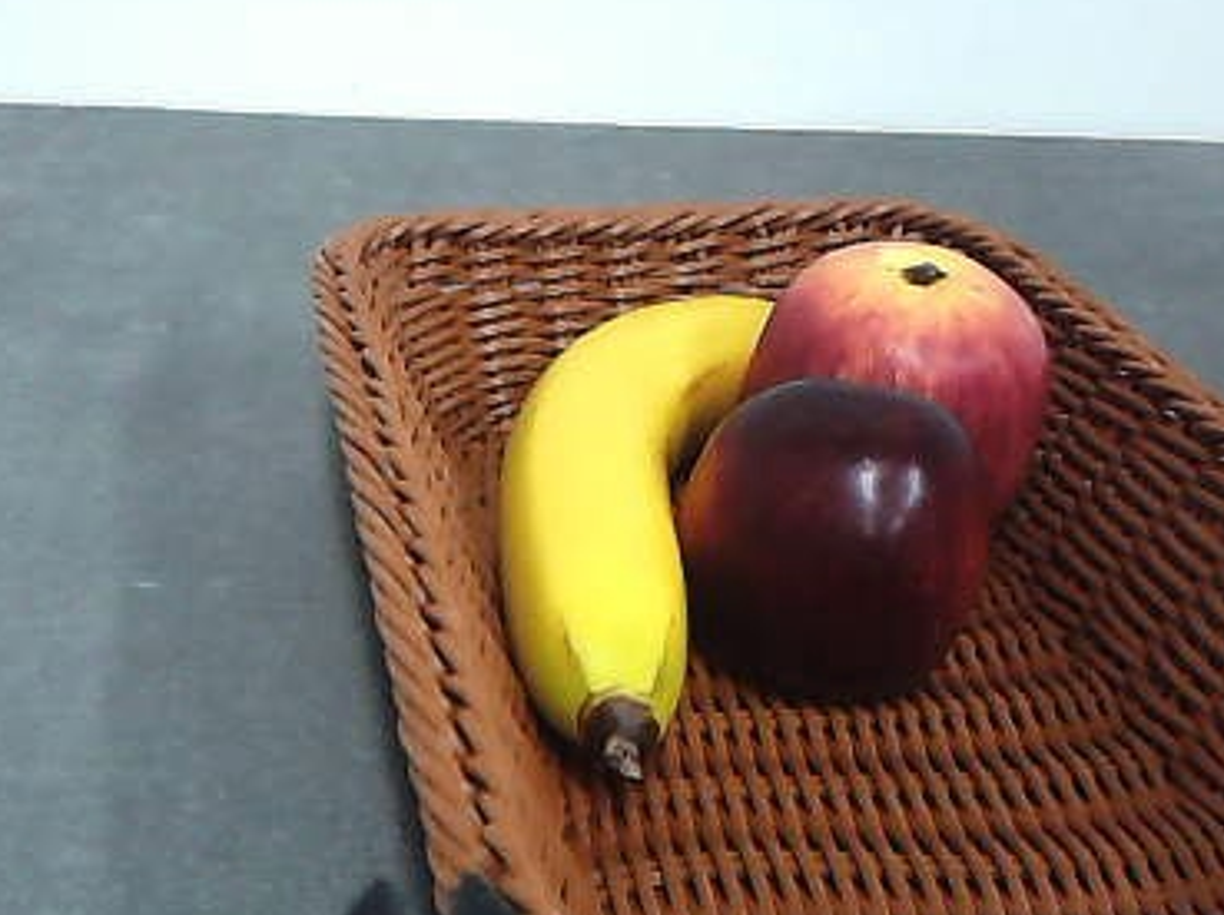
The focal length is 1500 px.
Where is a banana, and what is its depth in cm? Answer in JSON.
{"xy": [602, 512], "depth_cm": 32.7}
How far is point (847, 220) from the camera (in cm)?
44.6
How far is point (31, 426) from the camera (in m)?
0.460
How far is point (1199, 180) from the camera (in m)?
0.694
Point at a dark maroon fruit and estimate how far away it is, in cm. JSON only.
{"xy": [834, 538], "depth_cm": 30.7}
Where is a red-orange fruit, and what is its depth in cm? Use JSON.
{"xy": [903, 329], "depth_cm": 34.7}
